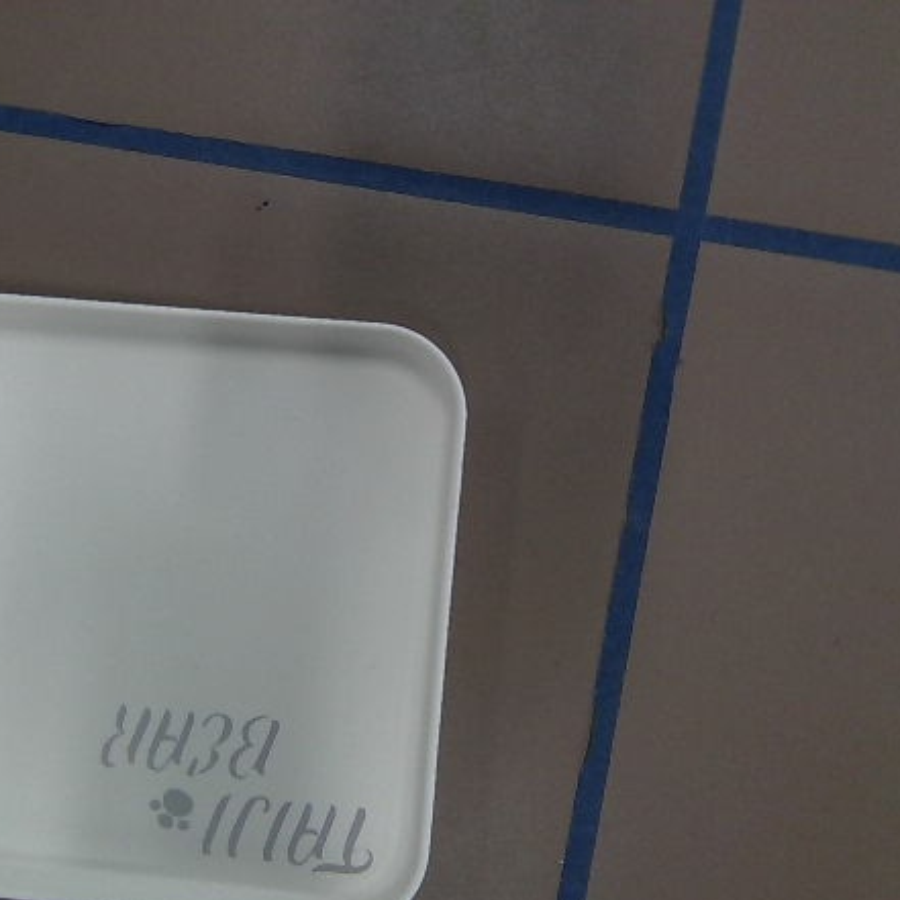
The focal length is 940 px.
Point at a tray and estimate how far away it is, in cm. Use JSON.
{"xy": [62, 590], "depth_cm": 35.9}
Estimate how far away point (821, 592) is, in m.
0.348
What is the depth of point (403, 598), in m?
0.353
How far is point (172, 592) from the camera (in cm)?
35.8
